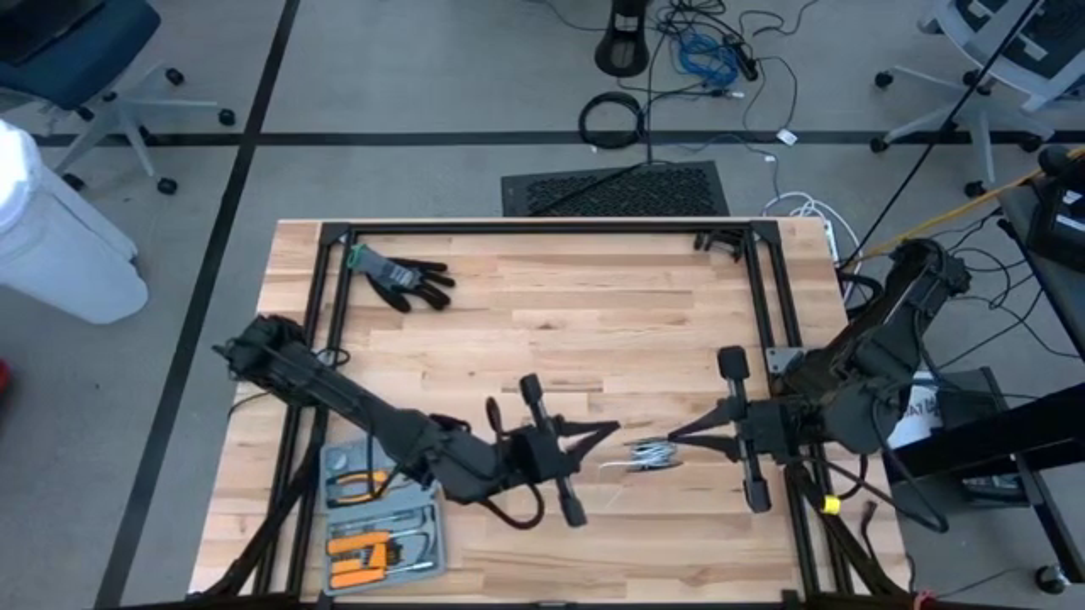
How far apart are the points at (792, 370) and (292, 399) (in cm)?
83.9
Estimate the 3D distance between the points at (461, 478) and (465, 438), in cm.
4.0
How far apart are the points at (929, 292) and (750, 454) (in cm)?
29.5
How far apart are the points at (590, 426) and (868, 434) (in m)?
0.28
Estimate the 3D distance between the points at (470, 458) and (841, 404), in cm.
36.3
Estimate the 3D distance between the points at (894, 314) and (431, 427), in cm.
55.3
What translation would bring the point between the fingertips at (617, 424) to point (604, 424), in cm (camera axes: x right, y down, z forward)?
-1.7, -0.2, -0.9
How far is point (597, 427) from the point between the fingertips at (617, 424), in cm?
2.8
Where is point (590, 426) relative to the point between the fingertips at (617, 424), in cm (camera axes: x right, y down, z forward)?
-3.4, -0.1, -1.4
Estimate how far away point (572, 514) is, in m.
0.60
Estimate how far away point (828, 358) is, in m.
0.87
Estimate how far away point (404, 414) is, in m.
0.63
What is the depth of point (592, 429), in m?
0.64
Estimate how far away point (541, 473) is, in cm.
55.5
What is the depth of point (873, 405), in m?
0.51
